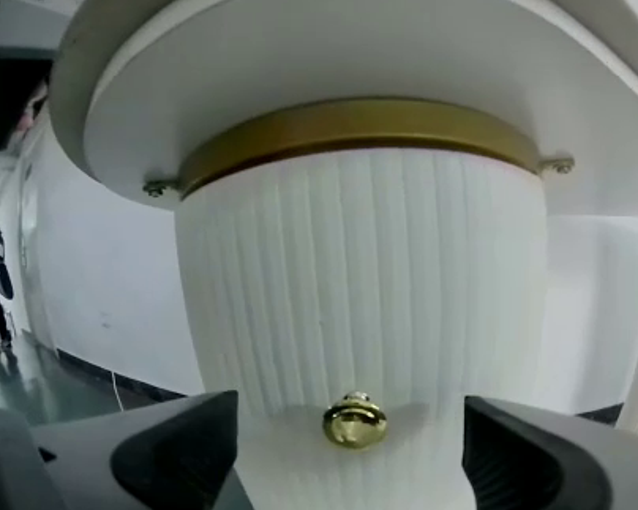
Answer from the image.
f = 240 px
Input: Which one's further back, the surface at <210, 452> or the surface at <179, 316>?
Output: The surface at <179, 316>.
Input: ok so the surface at <502, 412> and the surface at <179, 318>, which one is further away from the camera in this shot
Output: The surface at <179, 318>.
Input: Using depth, how far is the surface at <210, 452> from the surface at <179, 318>, in cm?
Output: Around 99.3 centimetres.
Input: As seen in the photo, which lies farther from the camera: the surface at <202, 435> or the surface at <136, 281>?
Output: The surface at <136, 281>.
Input: what depth is the surface at <150, 259> at
Answer in cm.
Output: Around 91.5 centimetres.
Input: what's the real distance the surface at <150, 259> to the surface at <136, 281>
Answer in cm.
Output: Around 15.2 centimetres.
Input: Estimate the real-world distance between the surface at <502, 412> and the surface at <202, 435>. Answer in cm.
Output: Around 9.5 centimetres.
